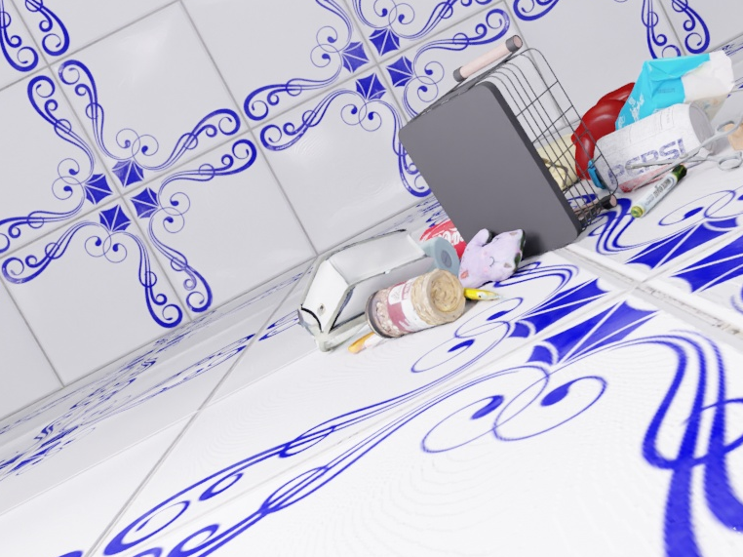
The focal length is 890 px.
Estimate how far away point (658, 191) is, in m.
0.996
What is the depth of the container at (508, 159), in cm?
106.9
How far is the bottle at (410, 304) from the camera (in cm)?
95.4
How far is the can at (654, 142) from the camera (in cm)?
112.3
